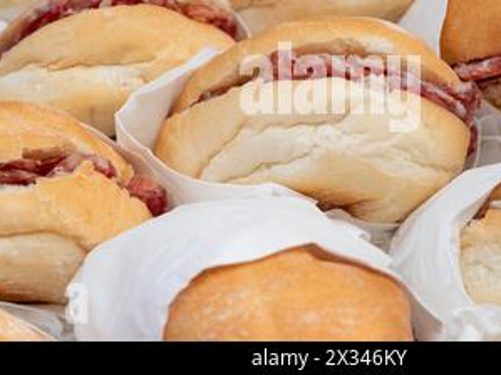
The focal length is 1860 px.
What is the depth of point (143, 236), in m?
0.64
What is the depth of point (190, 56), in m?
0.73
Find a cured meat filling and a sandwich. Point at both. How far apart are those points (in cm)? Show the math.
Cured meat filling: pixel (359, 72), depth ≈ 68.0 cm
Sandwich: pixel (327, 116), depth ≈ 67.1 cm
Difference across the image ≈ 2.0 cm
Depth difference = 68.0 − 67.1 = 0.9 cm
Total distance = √(difference across the image² + depth difference²) = √(2.0² + 0.9²) = 2.2 cm
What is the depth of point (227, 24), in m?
0.77
